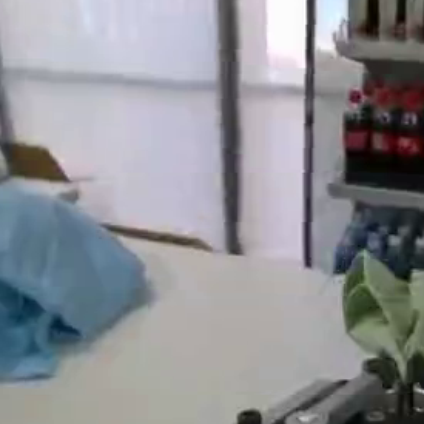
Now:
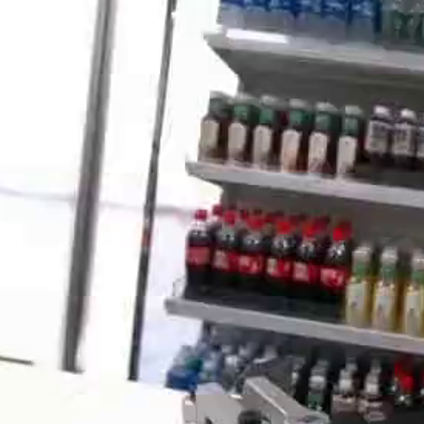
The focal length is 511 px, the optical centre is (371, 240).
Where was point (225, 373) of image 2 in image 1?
[390, 252]
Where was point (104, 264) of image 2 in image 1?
[253, 149]
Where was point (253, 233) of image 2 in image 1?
[409, 113]
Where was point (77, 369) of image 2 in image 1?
[242, 246]
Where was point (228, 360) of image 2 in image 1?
[391, 240]
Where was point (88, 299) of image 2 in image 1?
[243, 183]
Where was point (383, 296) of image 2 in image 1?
out of view
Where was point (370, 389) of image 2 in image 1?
out of view
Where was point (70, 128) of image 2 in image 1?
[206, 14]
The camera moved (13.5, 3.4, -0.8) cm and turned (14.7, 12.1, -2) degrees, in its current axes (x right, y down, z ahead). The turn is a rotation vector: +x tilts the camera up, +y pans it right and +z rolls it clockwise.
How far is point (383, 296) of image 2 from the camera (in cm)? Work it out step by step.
Same point in image 1: out of view, so can't triangulate
Depth ≈ 129.0 cm
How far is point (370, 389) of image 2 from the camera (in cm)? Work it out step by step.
Same point in image 1: out of view, so can't triangulate
Depth ≈ 129.3 cm
